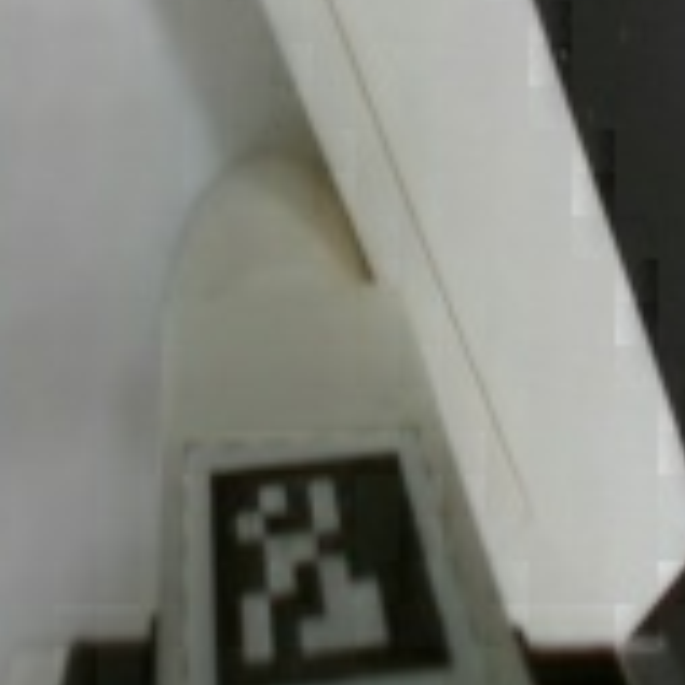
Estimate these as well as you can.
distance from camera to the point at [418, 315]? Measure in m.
0.117 m
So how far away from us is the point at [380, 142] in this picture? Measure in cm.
11.0 cm
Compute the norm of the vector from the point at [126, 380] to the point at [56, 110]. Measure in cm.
2.8 cm
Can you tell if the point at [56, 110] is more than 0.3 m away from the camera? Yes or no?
no
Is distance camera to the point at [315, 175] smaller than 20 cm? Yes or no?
yes
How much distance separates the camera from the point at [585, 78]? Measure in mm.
143 mm
